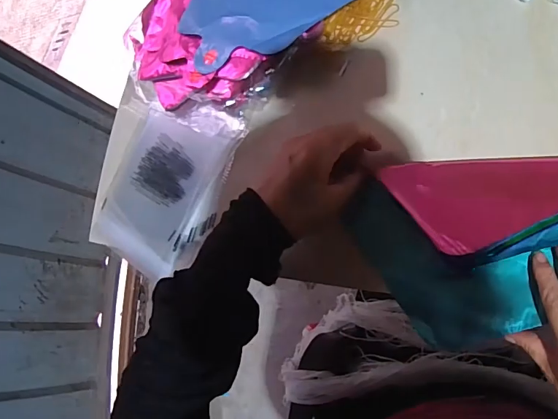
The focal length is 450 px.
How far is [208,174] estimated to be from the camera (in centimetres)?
44.5

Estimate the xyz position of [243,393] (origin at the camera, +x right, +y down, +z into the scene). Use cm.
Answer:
(-13.5, 57.1, 133.1)

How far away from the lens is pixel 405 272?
0.356m

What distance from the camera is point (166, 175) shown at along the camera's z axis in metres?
0.470

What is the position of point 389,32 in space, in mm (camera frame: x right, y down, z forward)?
(101, -174, 405)

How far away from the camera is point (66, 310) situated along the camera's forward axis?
4.198 ft

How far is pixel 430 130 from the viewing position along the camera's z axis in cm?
36.9

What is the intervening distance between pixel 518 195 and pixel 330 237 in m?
0.166

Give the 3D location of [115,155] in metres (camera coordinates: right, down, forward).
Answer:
(-0.199, -0.062, 0.510)

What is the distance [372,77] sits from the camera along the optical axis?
40.2cm

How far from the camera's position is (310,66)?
428 millimetres

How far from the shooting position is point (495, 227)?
30.6 centimetres

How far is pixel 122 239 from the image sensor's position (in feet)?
1.576
